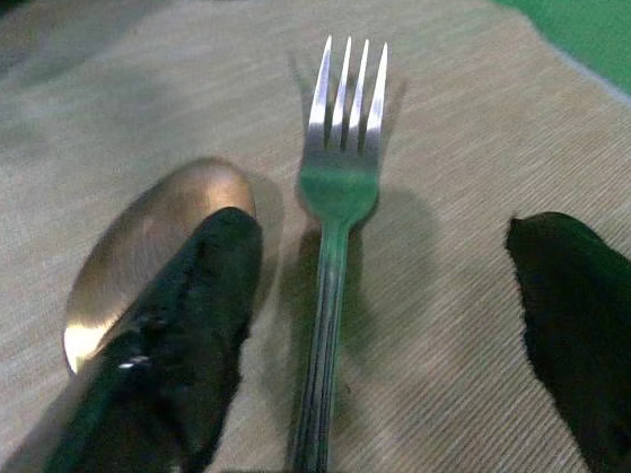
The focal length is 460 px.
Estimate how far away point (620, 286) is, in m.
0.069
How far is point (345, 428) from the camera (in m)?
0.112
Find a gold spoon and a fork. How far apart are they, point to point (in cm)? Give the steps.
Gold spoon: at (148, 233), depth ≈ 12.6 cm
Fork: at (339, 167), depth ≈ 15.2 cm
Gap in the image plane ≈ 5.5 cm
Depth gap = 15.2 − 12.6 = 2.6 cm
Total distance = √(gap in the image plane² + depth gap²) = √(5.5² + 2.6²) = 6.1 cm
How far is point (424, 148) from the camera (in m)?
0.167
